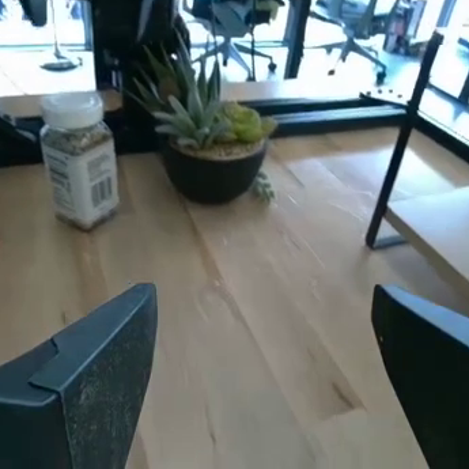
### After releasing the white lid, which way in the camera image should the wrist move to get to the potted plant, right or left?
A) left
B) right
B

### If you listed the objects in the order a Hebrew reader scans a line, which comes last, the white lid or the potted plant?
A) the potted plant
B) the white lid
B

